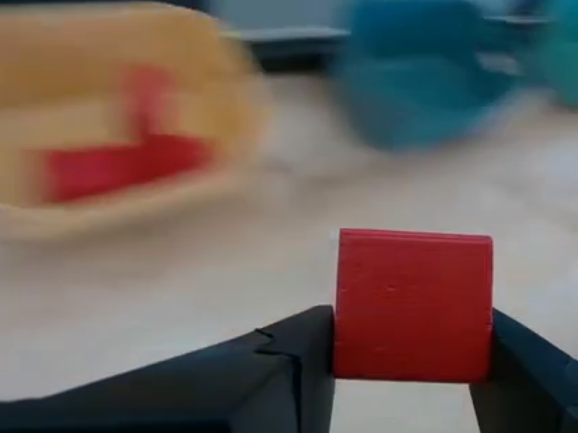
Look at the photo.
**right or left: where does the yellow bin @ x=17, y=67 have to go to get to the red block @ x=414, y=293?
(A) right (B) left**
(A) right

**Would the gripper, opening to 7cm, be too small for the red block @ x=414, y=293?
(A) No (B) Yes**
(A) No

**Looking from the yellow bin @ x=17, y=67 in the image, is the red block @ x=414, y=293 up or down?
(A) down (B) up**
(A) down

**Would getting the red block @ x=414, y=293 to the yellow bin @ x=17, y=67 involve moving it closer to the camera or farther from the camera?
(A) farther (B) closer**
(A) farther

